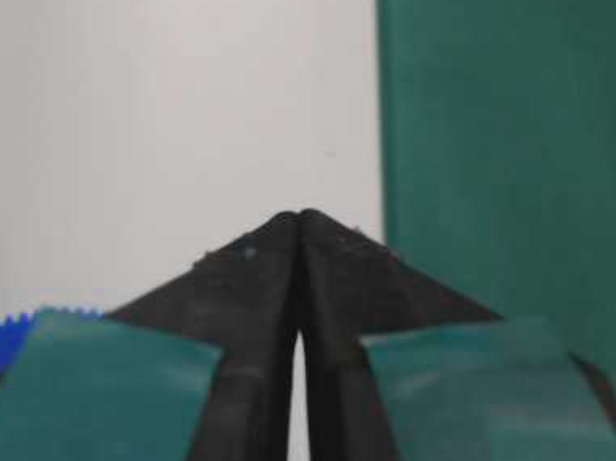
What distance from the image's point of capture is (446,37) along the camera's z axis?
0.386 metres

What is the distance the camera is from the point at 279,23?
1.301 feet

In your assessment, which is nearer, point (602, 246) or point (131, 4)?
point (602, 246)

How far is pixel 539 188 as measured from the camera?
349mm

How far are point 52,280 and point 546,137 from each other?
0.178 meters

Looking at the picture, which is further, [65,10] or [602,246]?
[65,10]

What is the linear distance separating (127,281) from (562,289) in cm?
14.3

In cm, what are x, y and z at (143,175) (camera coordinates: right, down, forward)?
(-5.9, -2.0, 36.7)

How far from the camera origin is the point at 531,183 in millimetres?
350

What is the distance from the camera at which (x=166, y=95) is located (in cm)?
38.5

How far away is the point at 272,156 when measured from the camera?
365mm

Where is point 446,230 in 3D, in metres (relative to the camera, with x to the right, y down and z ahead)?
(0.046, 0.000, 0.344)

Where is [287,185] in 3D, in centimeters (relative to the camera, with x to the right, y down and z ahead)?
(-0.7, -1.6, 35.8)

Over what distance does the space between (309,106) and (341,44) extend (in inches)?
1.24

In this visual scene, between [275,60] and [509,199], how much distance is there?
4.12 inches

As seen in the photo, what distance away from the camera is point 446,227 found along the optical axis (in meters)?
0.345

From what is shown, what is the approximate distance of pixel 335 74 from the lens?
38.1 centimetres

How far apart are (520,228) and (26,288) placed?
0.168 metres

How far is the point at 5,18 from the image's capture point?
0.418 meters

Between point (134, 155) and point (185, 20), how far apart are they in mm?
66
